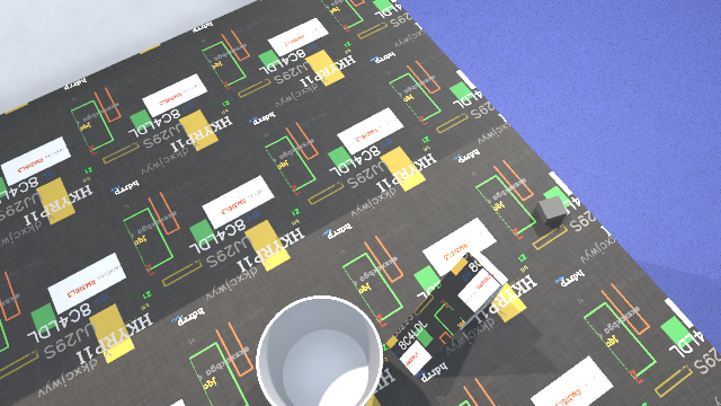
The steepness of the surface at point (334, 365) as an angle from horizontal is 0°.
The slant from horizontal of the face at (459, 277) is 45°.
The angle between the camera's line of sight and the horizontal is 63°.
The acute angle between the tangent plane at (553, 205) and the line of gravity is 90°.
